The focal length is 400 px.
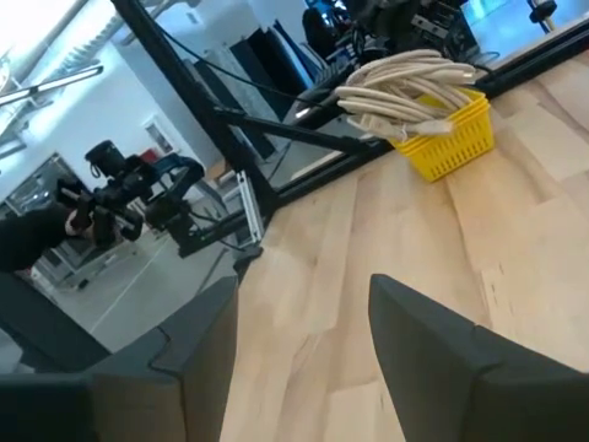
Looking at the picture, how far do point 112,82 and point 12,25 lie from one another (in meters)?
1.109

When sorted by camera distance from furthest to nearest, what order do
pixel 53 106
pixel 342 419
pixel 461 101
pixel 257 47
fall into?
1. pixel 257 47
2. pixel 53 106
3. pixel 461 101
4. pixel 342 419

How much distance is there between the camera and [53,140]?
4607mm

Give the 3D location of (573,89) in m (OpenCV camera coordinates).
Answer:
(0.351, -0.166, 0.523)

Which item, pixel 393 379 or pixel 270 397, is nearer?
pixel 393 379

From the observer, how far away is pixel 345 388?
0.332m

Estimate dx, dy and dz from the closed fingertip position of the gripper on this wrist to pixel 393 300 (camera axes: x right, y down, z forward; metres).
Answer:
(0.019, -0.001, -0.019)

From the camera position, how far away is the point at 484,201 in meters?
0.436

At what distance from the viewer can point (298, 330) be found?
43.6 centimetres

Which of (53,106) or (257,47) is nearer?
(53,106)

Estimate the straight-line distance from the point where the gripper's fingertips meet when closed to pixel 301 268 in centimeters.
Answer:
44.7

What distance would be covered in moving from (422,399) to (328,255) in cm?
46.1

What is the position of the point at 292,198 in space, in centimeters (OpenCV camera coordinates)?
(-0.5, -4.6, 81.5)

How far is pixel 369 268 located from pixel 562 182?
7.93 inches

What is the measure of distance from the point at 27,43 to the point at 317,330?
4999 mm

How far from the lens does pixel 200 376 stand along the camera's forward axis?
63 mm

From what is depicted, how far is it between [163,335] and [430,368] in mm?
49

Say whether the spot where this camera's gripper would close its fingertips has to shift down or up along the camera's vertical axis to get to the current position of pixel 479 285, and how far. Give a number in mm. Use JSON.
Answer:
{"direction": "down", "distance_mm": 35}

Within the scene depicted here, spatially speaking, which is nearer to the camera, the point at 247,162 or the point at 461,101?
the point at 461,101

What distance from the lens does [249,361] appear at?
0.439 meters

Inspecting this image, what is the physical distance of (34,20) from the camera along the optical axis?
397.8 cm

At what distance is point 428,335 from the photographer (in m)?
0.076

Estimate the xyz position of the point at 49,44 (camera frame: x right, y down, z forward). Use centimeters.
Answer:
(-275.7, -198.5, 429.0)

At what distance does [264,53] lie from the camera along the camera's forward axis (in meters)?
5.838

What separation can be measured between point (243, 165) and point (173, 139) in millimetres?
4543

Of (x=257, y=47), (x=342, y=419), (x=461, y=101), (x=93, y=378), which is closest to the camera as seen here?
(x=93, y=378)

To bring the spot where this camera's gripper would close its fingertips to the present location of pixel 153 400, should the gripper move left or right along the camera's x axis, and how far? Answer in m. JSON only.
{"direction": "left", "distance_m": 0.019}
